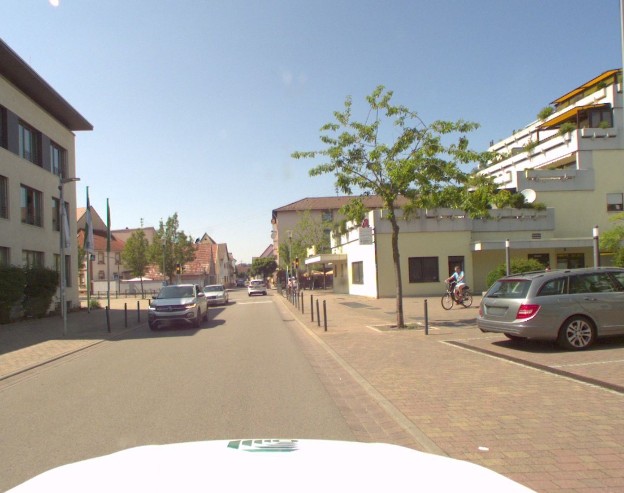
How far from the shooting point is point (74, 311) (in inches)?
897

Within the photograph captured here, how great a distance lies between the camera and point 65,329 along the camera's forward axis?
49.1 ft

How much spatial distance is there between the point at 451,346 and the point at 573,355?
2.14 meters

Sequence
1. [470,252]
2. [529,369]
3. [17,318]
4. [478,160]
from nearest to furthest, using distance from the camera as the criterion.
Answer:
[529,369] → [478,160] → [17,318] → [470,252]

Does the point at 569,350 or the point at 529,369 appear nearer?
the point at 529,369

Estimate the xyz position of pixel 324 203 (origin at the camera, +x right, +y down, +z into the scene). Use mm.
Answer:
(1524, -6654, 71635)

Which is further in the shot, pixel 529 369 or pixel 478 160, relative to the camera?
pixel 478 160

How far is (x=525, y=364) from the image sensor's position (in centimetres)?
742

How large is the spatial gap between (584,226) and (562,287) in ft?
88.9

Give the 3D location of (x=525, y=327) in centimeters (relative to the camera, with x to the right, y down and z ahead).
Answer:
(378, 146, 836)

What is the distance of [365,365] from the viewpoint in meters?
7.59

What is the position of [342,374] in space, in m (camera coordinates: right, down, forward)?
(0.46, 2.09, 7.17)

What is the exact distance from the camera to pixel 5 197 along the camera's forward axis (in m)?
18.8

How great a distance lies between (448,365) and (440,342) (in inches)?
107

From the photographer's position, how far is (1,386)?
6448 mm

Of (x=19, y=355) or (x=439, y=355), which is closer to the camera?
(x=439, y=355)

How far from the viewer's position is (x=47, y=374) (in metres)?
7.22

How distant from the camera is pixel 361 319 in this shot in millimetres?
16120

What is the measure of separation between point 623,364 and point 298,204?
6492 centimetres

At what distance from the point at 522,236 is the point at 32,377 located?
29248 mm

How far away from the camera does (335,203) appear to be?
236ft

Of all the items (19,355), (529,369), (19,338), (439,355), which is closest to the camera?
(529,369)

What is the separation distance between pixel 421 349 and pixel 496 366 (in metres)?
2.00
